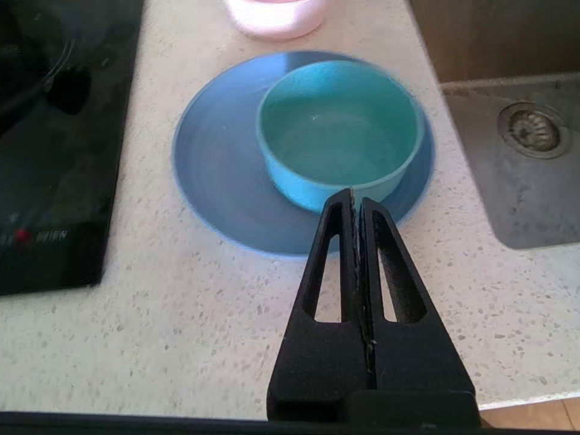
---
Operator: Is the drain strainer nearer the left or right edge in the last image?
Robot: right
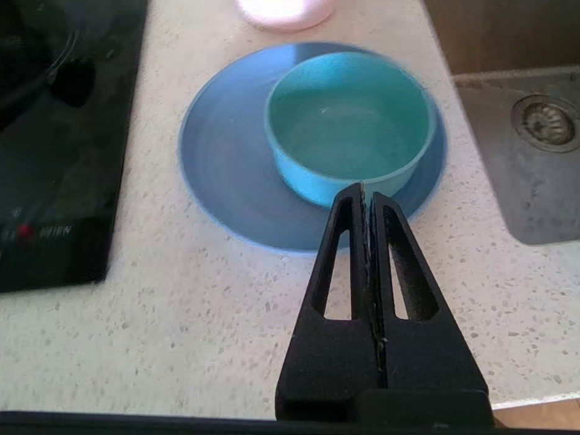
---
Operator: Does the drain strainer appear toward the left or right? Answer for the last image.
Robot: right
